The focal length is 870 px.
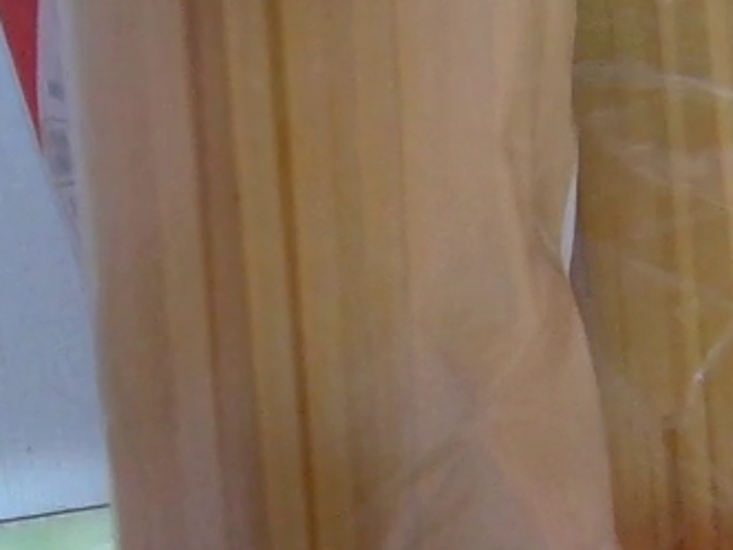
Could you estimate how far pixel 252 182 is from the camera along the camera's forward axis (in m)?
0.061

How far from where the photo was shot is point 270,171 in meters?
0.062

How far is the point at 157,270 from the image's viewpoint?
6.0cm

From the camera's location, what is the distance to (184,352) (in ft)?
0.197

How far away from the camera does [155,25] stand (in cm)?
6.0

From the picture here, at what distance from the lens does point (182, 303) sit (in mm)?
60

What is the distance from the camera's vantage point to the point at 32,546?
0.188m

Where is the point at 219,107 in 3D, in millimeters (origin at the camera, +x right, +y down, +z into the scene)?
(-10, -11, 61)

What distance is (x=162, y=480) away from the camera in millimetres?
60

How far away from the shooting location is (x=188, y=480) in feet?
0.195

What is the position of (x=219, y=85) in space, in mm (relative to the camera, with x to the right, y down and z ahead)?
(-10, -13, 61)

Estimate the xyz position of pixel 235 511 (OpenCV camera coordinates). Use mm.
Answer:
(-9, 17, 60)
